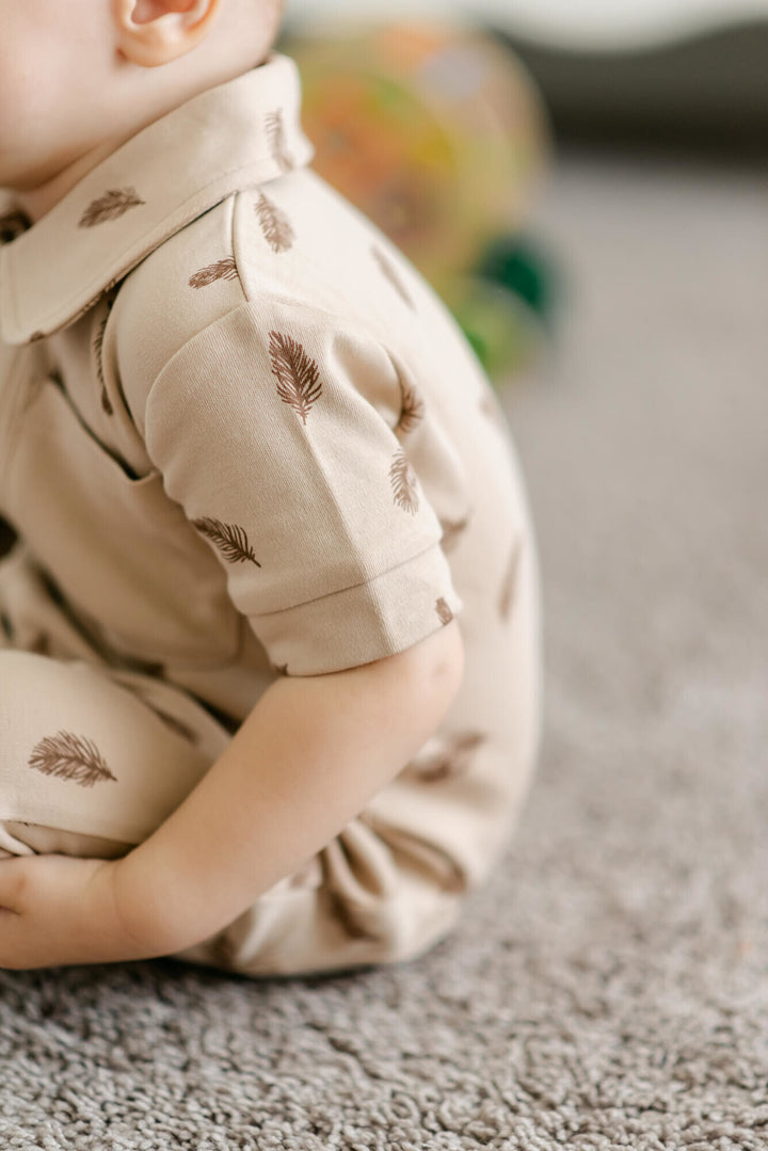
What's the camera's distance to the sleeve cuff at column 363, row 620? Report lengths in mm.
531 mm.
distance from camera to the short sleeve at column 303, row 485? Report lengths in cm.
Roughly 52.6 cm from the viewpoint.
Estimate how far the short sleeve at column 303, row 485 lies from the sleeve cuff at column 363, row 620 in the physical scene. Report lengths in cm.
The distance is about 4.3 cm.
